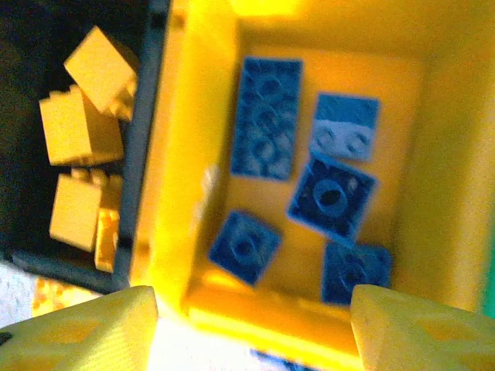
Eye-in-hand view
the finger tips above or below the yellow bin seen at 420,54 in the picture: Below.
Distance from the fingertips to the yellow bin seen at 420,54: 14.5 cm.
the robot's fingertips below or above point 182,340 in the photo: Above.
